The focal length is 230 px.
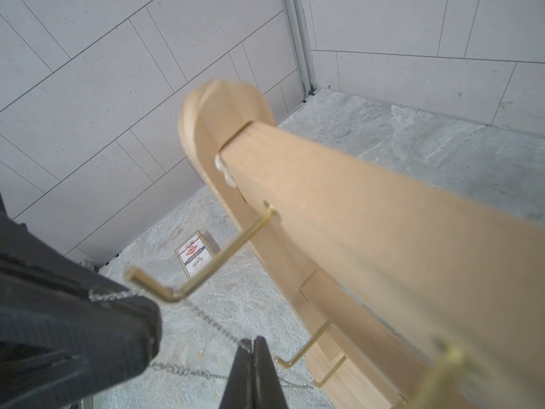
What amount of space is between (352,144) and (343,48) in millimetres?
216

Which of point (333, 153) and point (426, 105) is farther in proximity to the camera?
point (426, 105)

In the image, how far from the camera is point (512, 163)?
333 mm

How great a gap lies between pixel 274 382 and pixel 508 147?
0.44 metres

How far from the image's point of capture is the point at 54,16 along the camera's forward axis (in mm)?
358

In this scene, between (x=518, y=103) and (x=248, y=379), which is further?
(x=518, y=103)

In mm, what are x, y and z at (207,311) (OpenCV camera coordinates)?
(-104, 157, 346)

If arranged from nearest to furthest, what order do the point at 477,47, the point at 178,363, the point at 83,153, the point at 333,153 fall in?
the point at 333,153 < the point at 178,363 < the point at 477,47 < the point at 83,153

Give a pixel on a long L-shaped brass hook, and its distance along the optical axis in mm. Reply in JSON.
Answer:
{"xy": [227, 254], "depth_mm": 64}

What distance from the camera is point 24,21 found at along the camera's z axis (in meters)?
0.34

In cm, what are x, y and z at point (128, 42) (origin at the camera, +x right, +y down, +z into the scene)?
(-27.3, -28.4, 42.3)

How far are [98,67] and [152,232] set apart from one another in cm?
32.0

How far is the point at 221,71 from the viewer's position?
534 mm

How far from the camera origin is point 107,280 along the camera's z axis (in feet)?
0.22

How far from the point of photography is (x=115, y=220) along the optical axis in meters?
0.54

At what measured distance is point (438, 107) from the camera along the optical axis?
1.461 feet

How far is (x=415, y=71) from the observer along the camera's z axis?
43.9cm

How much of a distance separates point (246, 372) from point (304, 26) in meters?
0.66

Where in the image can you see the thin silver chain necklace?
[207, 319]
